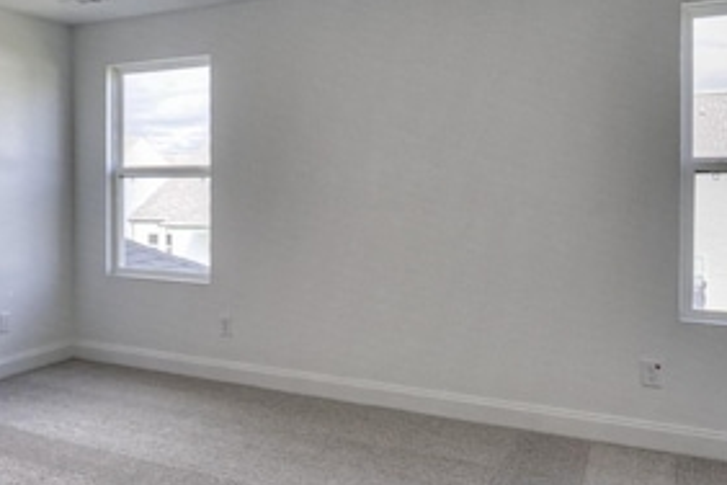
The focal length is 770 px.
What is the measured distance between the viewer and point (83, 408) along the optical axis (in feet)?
13.6

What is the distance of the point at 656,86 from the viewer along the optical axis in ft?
12.6

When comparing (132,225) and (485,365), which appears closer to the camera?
(485,365)

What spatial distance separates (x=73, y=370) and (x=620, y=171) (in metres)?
3.53

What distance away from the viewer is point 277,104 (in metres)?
4.61

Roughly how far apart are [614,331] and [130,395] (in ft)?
8.71

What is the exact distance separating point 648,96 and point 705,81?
25 centimetres

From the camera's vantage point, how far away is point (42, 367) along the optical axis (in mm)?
4971

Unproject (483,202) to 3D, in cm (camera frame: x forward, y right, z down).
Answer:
(417, 60, -22)

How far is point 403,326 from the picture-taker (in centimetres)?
439

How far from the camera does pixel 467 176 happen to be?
13.7ft

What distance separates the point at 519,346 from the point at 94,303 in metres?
2.89

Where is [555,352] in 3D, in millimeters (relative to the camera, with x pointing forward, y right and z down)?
(4100, 925, 537)

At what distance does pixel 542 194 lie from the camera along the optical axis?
4.06 meters

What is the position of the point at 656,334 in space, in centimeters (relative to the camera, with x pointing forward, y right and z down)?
(393, 134, 42)

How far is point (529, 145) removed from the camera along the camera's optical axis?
4063 millimetres

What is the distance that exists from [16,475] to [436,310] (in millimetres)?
2279

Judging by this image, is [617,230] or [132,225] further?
[132,225]

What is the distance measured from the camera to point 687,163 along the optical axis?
3.84 metres

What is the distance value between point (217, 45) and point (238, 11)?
248mm
